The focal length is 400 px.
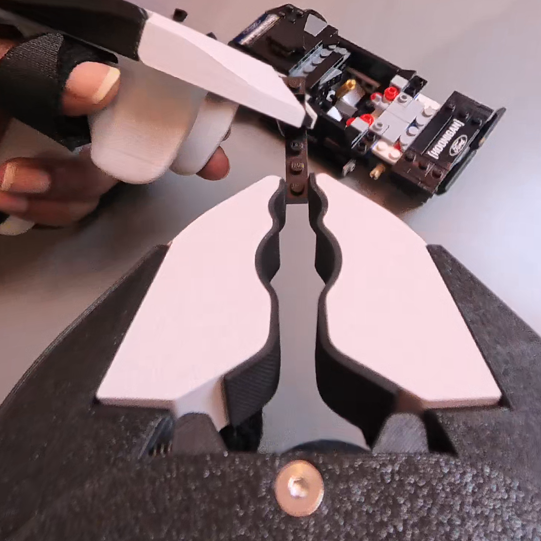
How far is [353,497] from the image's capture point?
5.3cm

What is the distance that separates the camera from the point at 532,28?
0.24 m

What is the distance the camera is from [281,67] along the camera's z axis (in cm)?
21.7

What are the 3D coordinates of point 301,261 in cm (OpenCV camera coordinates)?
(1.7, -0.7, 21.4)

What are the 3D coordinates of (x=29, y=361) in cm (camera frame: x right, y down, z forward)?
(-11.5, 4.1, 21.4)

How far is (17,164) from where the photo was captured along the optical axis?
16.2cm

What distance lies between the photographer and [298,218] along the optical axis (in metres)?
0.22

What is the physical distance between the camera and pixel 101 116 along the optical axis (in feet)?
0.45

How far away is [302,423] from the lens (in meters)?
0.19

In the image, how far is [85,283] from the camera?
0.22 m

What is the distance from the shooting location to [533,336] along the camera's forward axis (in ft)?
0.24

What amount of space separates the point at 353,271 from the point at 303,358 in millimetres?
119

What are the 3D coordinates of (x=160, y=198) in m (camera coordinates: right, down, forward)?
(-0.063, -0.043, 0.233)
